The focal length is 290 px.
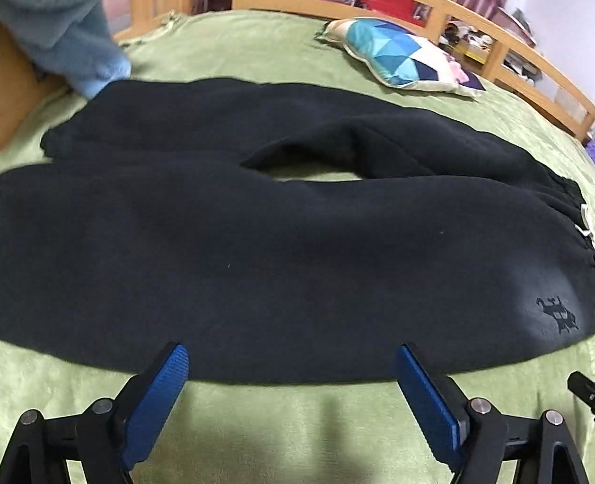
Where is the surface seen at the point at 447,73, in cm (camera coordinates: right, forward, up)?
(33.0, 50.6, 38.2)

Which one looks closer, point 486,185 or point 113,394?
point 113,394

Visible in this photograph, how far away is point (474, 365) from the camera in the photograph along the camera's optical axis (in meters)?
0.187

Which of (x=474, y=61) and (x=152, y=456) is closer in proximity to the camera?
(x=152, y=456)

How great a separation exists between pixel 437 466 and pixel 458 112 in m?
0.617

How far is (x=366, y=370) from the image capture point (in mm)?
173

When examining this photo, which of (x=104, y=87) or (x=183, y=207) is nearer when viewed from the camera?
(x=183, y=207)

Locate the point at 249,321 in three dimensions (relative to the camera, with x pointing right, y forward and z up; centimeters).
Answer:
(-3.1, 18.0, -5.1)

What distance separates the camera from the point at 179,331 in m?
0.168

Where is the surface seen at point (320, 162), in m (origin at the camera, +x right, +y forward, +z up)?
(0.023, 0.286, 0.080)

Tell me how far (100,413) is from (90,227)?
0.181 m

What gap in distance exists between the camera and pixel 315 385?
17.0 centimetres

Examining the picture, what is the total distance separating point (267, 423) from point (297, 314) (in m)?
0.074

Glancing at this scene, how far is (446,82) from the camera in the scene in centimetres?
51.1

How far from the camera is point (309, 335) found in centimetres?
18.1

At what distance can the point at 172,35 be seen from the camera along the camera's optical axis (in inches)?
23.94

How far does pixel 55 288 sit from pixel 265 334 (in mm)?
166

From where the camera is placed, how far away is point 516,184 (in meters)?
0.349

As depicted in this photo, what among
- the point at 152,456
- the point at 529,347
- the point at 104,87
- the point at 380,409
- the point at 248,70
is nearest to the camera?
the point at 152,456

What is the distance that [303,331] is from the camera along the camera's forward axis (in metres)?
0.182

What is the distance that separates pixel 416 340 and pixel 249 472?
145 millimetres

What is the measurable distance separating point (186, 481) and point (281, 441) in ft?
0.216

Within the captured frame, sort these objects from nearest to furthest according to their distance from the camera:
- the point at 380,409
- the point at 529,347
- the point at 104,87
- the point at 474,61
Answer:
1. the point at 380,409
2. the point at 529,347
3. the point at 104,87
4. the point at 474,61
